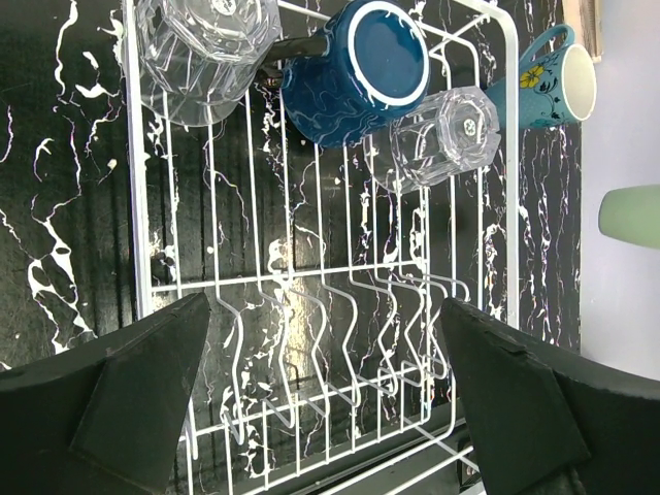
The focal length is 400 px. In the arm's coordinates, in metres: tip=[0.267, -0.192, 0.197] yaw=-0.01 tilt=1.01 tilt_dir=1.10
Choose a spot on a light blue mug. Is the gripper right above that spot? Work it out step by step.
Light blue mug: pixel (558, 79)
Where the gripper would land: (184, 274)
Error right in the image ≈ 0.346 m
Error up in the image ≈ 0.200 m
Image right, in the arm's axes = (cos(yaw), sin(yaw)) = (cos(-0.01), sin(-0.01)) = (1.000, -0.010)
Image up, in the arm's axes = (-sin(yaw), cos(yaw)) = (0.010, 1.000)
Move = error right · image right + error up · image up = 0.346 · (1.000, -0.010) + 0.200 · (0.010, 1.000) = (0.348, 0.197) m
Goal = tip + move = (0.267, -0.192) + (0.348, 0.197) = (0.615, 0.005) m
Distance to move = √(0.348² + 0.197²) = 0.400 m
Lined up (within 0.02 m)? 0.400 ≥ 0.02, so no
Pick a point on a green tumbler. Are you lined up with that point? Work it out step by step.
Green tumbler: pixel (629, 217)
Where the gripper would land: (184, 274)
Error right in the image ≈ 0.431 m
Error up in the image ≈ 0.061 m
Image right, in the arm's axes = (cos(yaw), sin(yaw)) = (cos(-0.01), sin(-0.01)) = (1.000, -0.010)
Image up, in the arm's axes = (-sin(yaw), cos(yaw)) = (0.010, 1.000)
Move = error right · image right + error up · image up = 0.431 · (1.000, -0.010) + 0.061 · (0.010, 1.000) = (0.432, 0.057) m
Goal = tip + move = (0.267, -0.192) + (0.432, 0.057) = (0.699, -0.135) m
Distance to move = √(0.432² + 0.057²) = 0.436 m
Lined up (within 0.02 m)? 0.436 ≥ 0.02, so no
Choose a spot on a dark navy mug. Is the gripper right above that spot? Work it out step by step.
Dark navy mug: pixel (342, 93)
Where the gripper would land: (184, 274)
Error right in the image ≈ 0.077 m
Error up in the image ≈ 0.125 m
Image right, in the arm's axes = (cos(yaw), sin(yaw)) = (cos(-0.01), sin(-0.01)) = (1.000, -0.010)
Image up, in the arm's axes = (-sin(yaw), cos(yaw)) = (0.010, 1.000)
Move = error right · image right + error up · image up = 0.077 · (1.000, -0.010) + 0.125 · (0.010, 1.000) = (0.078, 0.124) m
Goal = tip + move = (0.267, -0.192) + (0.078, 0.124) = (0.345, -0.068) m
Distance to move = √(0.078² + 0.124²) = 0.146 m
Lined up (within 0.02 m)? 0.146 ≥ 0.02, so no
